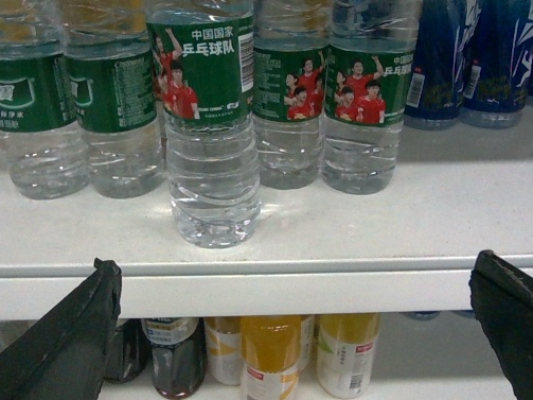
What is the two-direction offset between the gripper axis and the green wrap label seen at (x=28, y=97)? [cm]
17.6 cm to the left and 3.2 cm down.
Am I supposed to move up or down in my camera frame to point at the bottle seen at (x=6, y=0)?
Up.
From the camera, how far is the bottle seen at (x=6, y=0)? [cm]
27.6 cm.
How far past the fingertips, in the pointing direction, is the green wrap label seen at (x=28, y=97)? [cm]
21.1 cm.
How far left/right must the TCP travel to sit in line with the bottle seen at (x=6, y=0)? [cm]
17.7 cm to the left.
